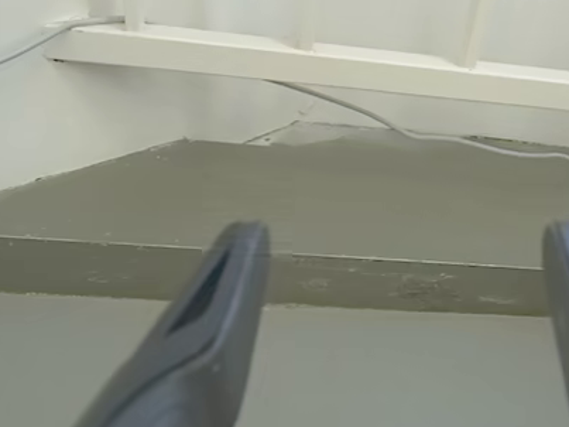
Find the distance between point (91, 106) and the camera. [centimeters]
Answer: 85.8
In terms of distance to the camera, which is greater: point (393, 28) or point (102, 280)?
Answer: point (393, 28)
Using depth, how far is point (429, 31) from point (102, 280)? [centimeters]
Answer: 58.4
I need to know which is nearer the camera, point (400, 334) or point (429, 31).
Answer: point (400, 334)
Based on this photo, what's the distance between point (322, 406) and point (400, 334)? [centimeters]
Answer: 13.6
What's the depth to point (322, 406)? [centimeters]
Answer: 69.2
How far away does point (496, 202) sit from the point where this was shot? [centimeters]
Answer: 88.9
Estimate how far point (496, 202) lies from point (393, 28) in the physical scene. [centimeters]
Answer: 31.5
